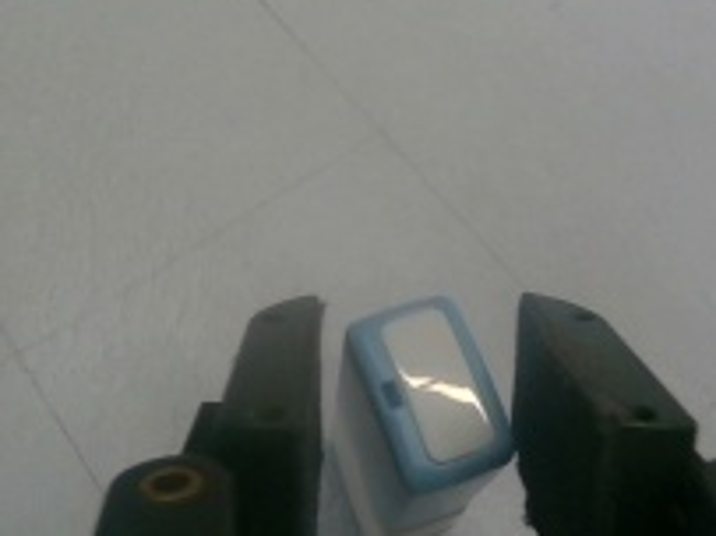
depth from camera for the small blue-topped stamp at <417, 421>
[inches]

Approximately 3.5 inches

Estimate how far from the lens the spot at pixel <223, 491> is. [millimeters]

Approximately 68 millimeters

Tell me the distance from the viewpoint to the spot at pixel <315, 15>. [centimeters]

Approximately 19.6 centimeters

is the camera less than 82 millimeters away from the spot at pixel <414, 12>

No

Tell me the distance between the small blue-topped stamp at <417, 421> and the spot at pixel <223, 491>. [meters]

Approximately 0.029 meters

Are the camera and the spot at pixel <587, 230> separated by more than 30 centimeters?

No

